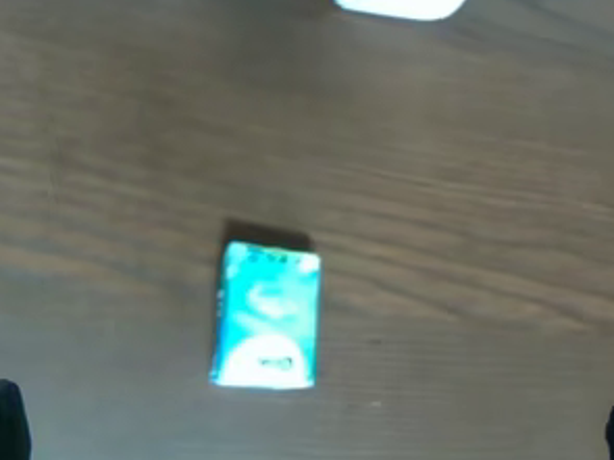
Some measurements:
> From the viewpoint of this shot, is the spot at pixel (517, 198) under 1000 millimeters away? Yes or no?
Yes.
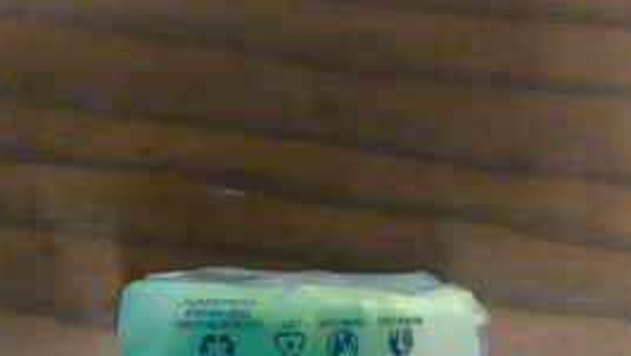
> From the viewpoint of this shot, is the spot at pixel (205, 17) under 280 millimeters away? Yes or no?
Yes.
